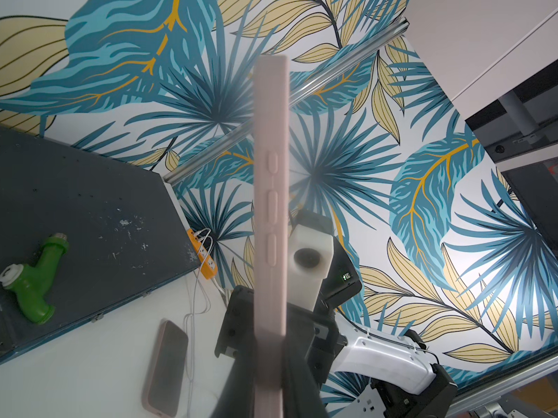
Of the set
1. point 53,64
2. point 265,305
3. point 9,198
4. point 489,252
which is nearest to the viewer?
point 265,305

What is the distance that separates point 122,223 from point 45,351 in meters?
0.220

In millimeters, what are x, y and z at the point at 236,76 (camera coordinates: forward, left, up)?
(602, 112, 322)

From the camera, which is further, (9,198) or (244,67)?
(244,67)

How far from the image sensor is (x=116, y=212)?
0.445 metres

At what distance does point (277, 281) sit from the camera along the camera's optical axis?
7.9 cm

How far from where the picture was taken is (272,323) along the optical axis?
0.265 ft

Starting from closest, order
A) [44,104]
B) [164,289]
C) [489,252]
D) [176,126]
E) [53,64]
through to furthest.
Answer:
1. [53,64]
2. [44,104]
3. [164,289]
4. [176,126]
5. [489,252]

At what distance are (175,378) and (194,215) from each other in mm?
518

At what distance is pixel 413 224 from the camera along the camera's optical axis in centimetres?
75.5

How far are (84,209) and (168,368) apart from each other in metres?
0.309

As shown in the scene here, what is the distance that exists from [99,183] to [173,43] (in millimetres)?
287

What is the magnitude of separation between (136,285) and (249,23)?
534 millimetres

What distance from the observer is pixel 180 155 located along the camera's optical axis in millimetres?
777

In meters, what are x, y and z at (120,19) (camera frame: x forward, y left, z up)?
(0.344, 0.242, 0.271)

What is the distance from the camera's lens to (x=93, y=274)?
13.41 inches

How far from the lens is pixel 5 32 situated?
0.281 meters

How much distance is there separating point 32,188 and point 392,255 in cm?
85.1

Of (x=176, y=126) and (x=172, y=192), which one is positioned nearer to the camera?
(x=176, y=126)

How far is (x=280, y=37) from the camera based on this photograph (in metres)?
0.568

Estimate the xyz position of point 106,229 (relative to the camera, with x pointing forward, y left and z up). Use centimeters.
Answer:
(40.3, 31.0, -3.4)

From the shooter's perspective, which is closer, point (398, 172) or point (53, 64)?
point (53, 64)

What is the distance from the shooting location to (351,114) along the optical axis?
80.0 centimetres
